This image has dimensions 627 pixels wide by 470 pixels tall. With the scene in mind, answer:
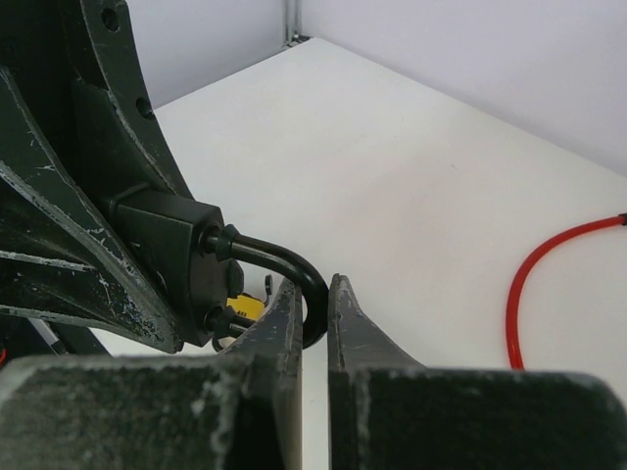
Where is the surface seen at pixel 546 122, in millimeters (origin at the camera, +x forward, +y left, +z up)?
(701, -391, 188)

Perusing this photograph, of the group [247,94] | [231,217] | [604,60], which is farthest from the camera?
[247,94]

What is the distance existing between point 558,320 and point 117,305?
1.618 feet

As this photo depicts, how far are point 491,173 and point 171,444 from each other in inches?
26.94

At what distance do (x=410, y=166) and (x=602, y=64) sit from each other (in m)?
0.311

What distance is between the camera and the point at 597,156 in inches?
26.59

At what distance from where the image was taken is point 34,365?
0.036 m

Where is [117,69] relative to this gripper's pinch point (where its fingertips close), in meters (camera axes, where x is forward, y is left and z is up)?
(0.002, 0.071, 0.078)

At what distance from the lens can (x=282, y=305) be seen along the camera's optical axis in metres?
0.113

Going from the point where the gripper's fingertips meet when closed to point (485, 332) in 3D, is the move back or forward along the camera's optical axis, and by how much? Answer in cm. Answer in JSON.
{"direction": "forward", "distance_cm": 31.6}

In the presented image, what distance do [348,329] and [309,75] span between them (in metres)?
0.785

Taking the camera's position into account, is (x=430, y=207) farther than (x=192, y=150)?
No

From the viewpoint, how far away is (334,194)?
60.0cm

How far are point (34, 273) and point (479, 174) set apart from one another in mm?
617

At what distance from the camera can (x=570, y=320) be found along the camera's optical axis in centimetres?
48.1

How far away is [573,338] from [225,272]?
1.505 ft

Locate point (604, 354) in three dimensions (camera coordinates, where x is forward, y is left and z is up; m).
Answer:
(0.454, -0.318, -0.131)

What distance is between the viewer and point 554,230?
0.573 m

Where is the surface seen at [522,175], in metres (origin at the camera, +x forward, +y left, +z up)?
(0.645, -0.322, 0.091)

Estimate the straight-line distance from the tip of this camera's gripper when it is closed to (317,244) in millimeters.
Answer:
389

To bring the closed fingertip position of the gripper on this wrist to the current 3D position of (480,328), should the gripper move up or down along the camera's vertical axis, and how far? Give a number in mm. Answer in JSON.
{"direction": "down", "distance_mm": 87}

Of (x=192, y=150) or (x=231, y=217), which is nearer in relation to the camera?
(x=231, y=217)

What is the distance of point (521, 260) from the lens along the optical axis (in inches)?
21.10

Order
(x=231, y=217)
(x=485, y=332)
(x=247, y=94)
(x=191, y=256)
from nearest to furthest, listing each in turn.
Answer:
(x=191, y=256)
(x=485, y=332)
(x=231, y=217)
(x=247, y=94)

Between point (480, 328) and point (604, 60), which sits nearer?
point (480, 328)

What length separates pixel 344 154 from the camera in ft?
2.162

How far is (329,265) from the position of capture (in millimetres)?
516
